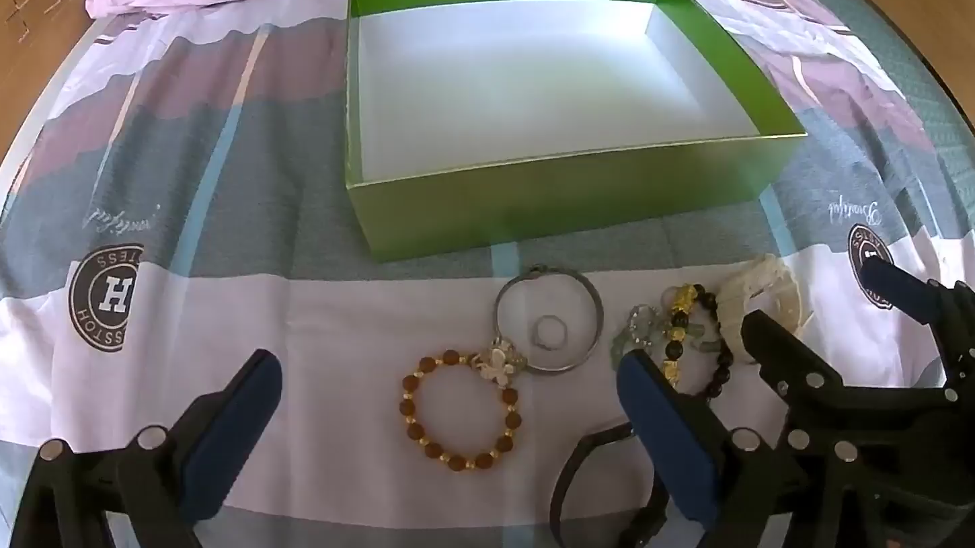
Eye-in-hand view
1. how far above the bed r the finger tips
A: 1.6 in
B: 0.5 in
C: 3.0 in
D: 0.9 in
C
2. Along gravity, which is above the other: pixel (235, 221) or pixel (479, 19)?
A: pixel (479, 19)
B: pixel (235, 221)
A
